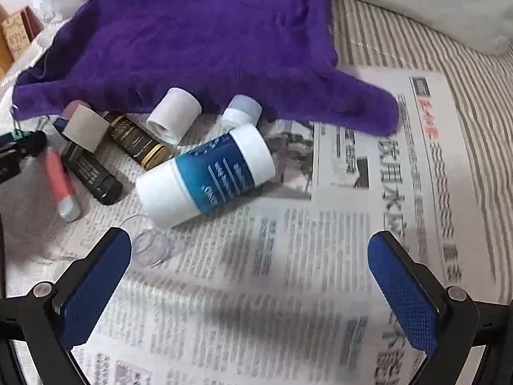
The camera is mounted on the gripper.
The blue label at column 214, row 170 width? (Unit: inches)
approx. 1.3 inches
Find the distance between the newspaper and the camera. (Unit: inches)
approx. 4.8 inches
